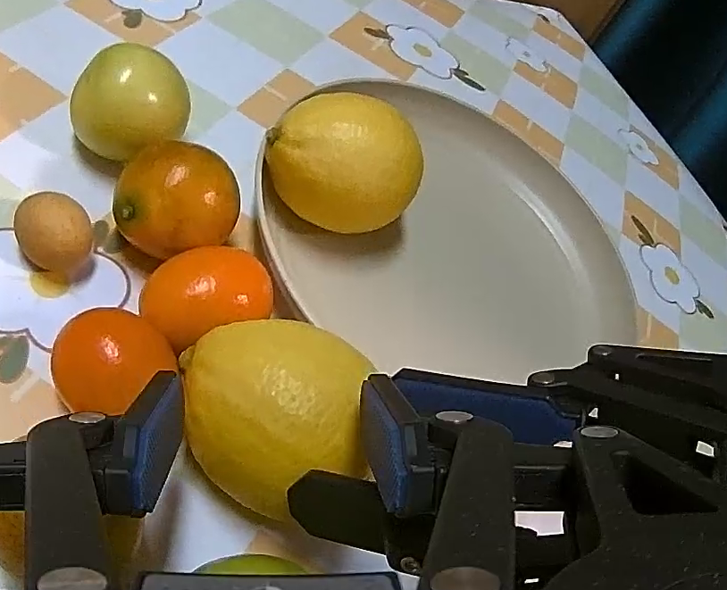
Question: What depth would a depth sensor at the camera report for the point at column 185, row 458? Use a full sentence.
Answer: Seen from the camera, the point at column 185, row 458 lies at a depth of 0.199 m.

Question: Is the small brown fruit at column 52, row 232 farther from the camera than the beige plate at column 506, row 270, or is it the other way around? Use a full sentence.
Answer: Between the small brown fruit at column 52, row 232 and the beige plate at column 506, row 270, the one lying at greater depth is the beige plate.

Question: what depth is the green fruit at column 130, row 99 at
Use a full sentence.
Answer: The green fruit at column 130, row 99 is at a depth of 0.223 m.

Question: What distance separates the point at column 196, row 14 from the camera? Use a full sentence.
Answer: In this image, the depth of the point at column 196, row 14 is roughly 0.334 m.

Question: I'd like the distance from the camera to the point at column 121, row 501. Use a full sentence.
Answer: The distance between the camera and the point at column 121, row 501 comes out to 0.099 m.

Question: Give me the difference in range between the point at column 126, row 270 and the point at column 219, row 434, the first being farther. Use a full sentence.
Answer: The point at column 126, row 270 is more remote from the camera than the point at column 219, row 434 by 0.055 m.

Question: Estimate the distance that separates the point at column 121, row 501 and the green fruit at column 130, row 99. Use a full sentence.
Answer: The real-world distance between the point at column 121, row 501 and the green fruit at column 130, row 99 is approximately 0.168 m.

